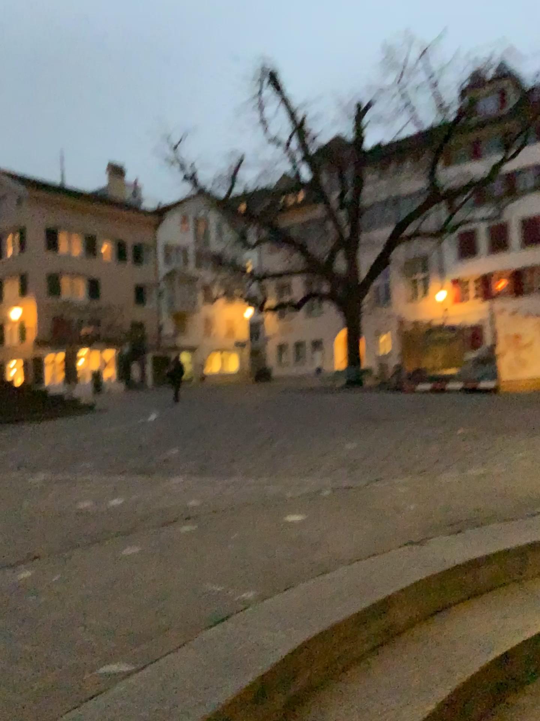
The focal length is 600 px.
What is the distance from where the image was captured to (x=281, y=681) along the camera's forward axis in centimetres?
157

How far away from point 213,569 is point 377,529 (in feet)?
3.04

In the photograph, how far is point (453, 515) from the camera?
10.5 feet

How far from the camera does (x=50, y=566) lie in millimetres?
2779

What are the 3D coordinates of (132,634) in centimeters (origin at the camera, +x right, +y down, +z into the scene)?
(-42, 87, 186)

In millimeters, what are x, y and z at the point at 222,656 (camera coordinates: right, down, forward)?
(-129, 838, 1661)

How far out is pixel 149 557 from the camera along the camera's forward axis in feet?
9.09

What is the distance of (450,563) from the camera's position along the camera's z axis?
8.05 ft

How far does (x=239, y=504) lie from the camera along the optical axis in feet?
13.2

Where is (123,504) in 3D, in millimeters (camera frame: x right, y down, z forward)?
(-985, 1027, 4078)

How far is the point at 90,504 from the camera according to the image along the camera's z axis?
4.09 meters

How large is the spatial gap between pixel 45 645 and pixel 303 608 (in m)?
0.82

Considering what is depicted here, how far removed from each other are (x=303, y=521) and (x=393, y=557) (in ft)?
3.05

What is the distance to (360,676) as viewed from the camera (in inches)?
70.6

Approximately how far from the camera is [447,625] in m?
2.19
